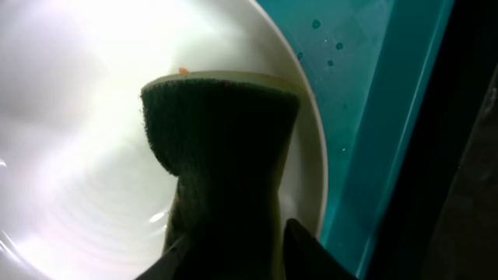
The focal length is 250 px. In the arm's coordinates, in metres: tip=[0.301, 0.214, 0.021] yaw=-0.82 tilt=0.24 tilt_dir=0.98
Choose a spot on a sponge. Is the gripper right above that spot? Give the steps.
Sponge: pixel (222, 133)
Going straight down, the gripper lands at: (250, 202)
Gap right in the picture ≈ -0.009 m
Gap up in the picture ≈ 0.037 m
Picture right, in the arm's axes = (cos(yaw), sin(yaw)) = (cos(-0.82), sin(-0.82)) = (0.682, -0.731)
Picture up, in the arm's axes = (-sin(yaw), cos(yaw)) = (0.731, 0.682)
Move = gap right × picture right + gap up × picture up = -0.009 × (0.682, -0.731) + 0.037 × (0.731, 0.682) = (0.021, 0.032) m
New position = tip + move = (0.301, 0.214) + (0.021, 0.032) = (0.322, 0.246) m
Distance to move = √(0.021² + 0.032²) = 0.038 m
Lined up (within 0.02 m)? 0.038 ≥ 0.02, so no
